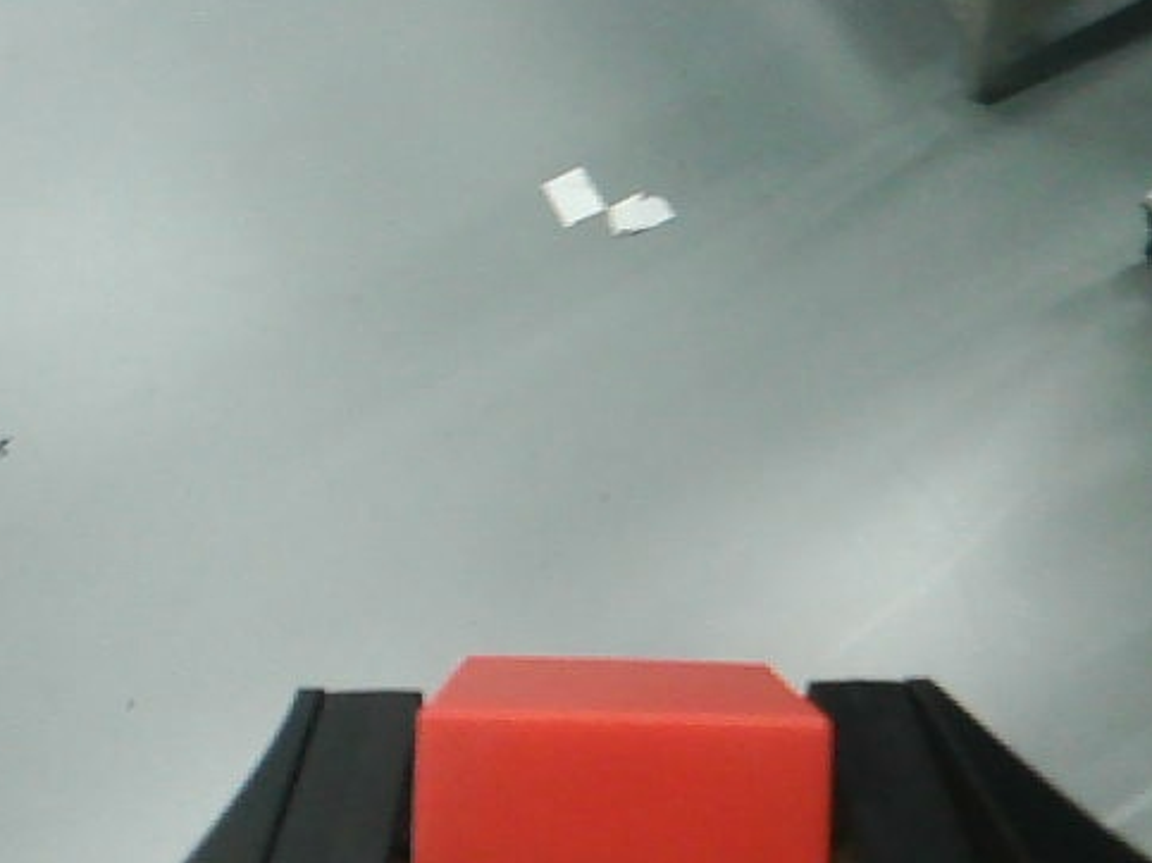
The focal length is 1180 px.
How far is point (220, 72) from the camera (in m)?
1.55
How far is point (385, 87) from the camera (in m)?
1.49
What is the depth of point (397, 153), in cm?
145.2
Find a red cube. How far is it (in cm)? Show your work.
Location: (623, 816)
Endpoints: (413, 857), (826, 857)
Apparent span = 826 − 413 = 413 px
True span ≈ 3.3 cm
Distance = focal length × true span / apparent span = 1180 × 3.3 / 413 = 9.4 cm
